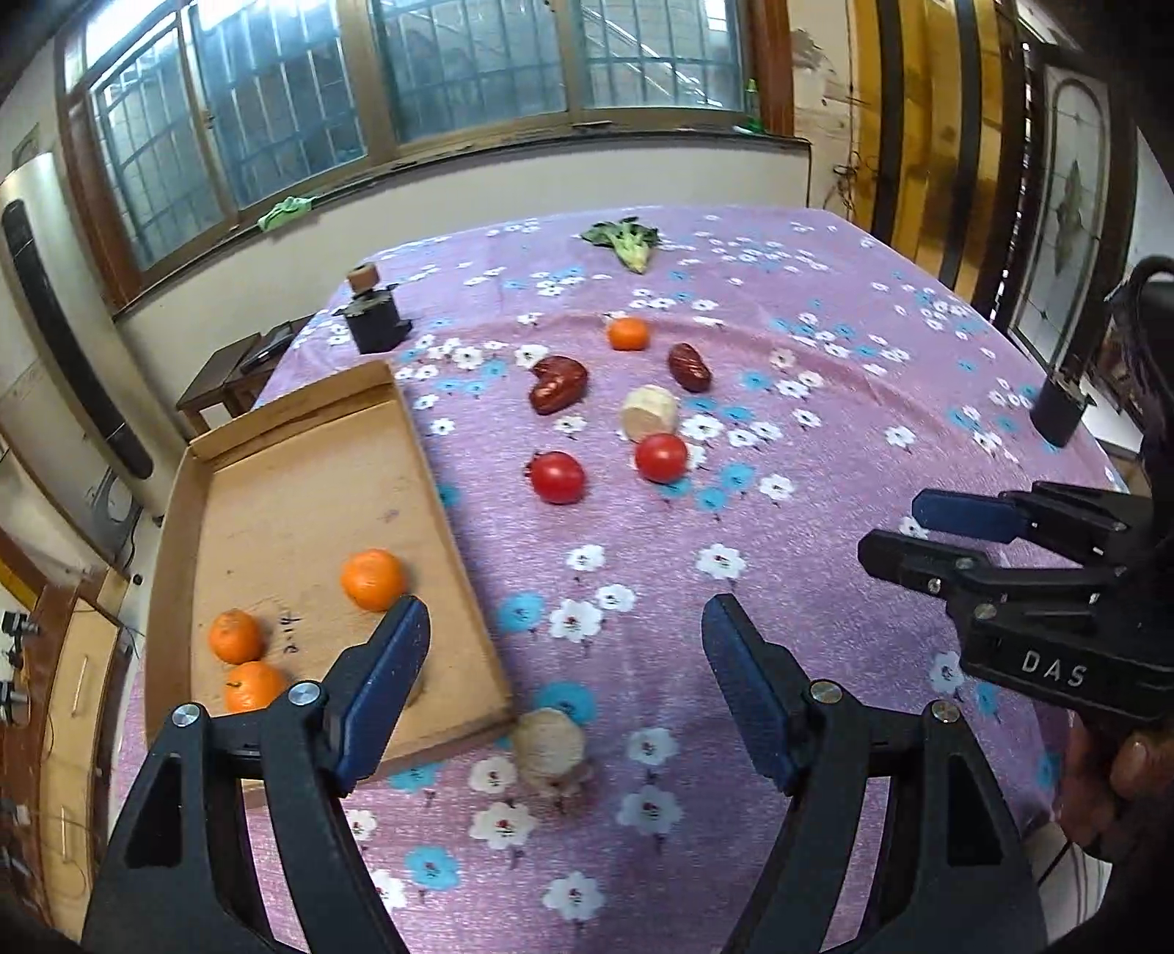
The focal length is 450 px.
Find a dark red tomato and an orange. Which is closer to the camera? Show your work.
Dark red tomato: pixel (662, 455), depth ~ 25.8 cm
Orange: pixel (373, 577), depth ~ 21.5 cm
Depths: 21.5 < 25.8
Closer to the camera: orange
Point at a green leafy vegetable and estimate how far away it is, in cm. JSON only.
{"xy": [633, 240], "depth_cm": 51.4}
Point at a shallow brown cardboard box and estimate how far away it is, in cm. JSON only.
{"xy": [320, 475], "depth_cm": 30.5}
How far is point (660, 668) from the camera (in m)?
0.194
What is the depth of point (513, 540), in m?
0.255
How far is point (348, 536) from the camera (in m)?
0.263
